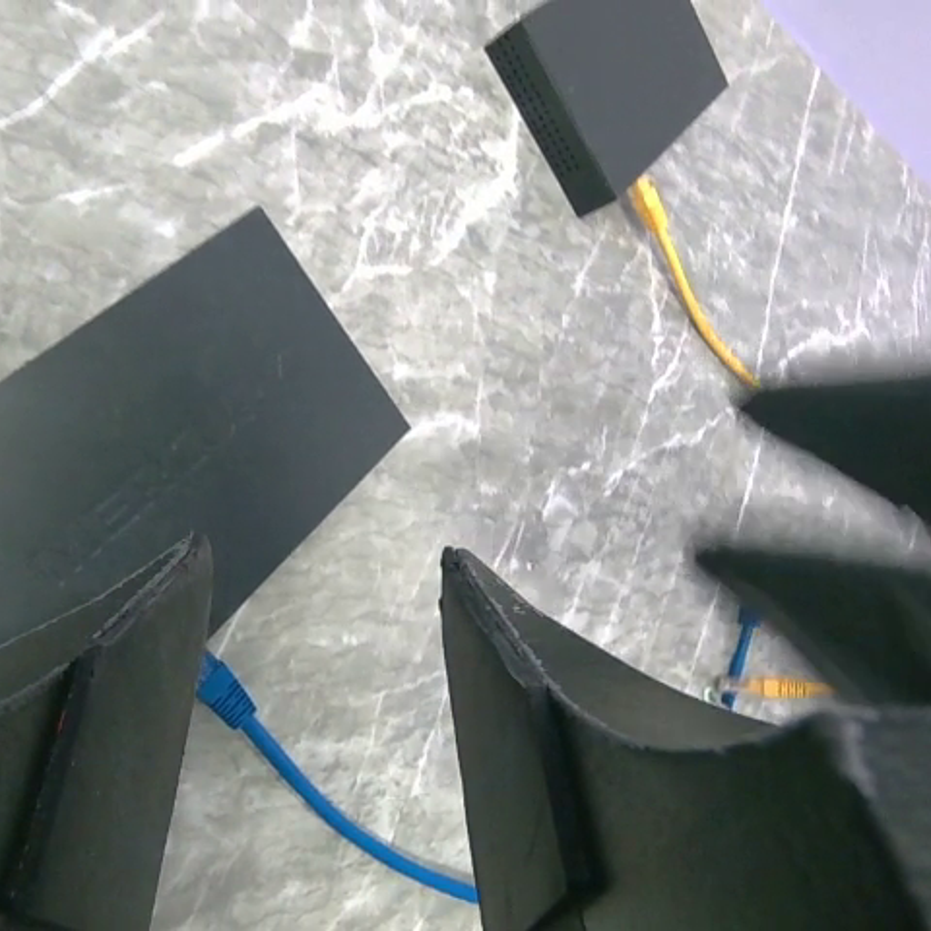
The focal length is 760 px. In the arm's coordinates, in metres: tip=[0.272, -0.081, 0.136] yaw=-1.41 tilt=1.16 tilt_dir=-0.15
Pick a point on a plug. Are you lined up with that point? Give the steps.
Plug: pixel (225, 689)
Spot straight below the gripper: (119, 575)
Offset right in the picture ≈ 0.034 m
Offset up in the picture ≈ -0.037 m
Picture right, in the arm's axes = (cos(yaw), sin(yaw)) = (cos(-1.41), sin(-1.41)) = (0.160, -0.987)
Picture up, in the arm's axes = (-sin(yaw), cos(yaw)) = (0.987, 0.160)
Move = offset right × picture right + offset up × picture up = 0.034 × (0.160, -0.987) + (-0.037) × (0.987, 0.160) = (-0.031, -0.039) m
Target = tip + move = (0.272, -0.081) + (-0.031, -0.039) = (0.241, -0.120) m
Length of the move = √((-0.031)² + (-0.039)²) = 0.050 m
Lined up (within 0.02 m)? 0.050 ≥ 0.02, so no
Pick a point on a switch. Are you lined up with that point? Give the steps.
Switch: pixel (125, 456)
Spot straight below the gripper: (119, 575)
Offset right in the picture ≈ -0.009 m
Offset up in the picture ≈ 0.035 m
Picture right, in the arm's axes = (cos(yaw), sin(yaw)) = (cos(-1.41), sin(-1.41)) = (0.160, -0.987)
Picture up, in the arm's axes = (-sin(yaw), cos(yaw)) = (0.987, 0.160)
Move = offset right × picture right + offset up × picture up = -0.009 × (0.160, -0.987) + 0.035 × (0.987, 0.160) = (0.033, 0.014) m
Target = tip + move = (0.272, -0.081) + (0.033, 0.014) = (0.305, -0.067) m
Length of the move = √(0.033² + 0.014²) = 0.036 m
Lined up (within 0.02 m)? 0.036 ≥ 0.02, so no
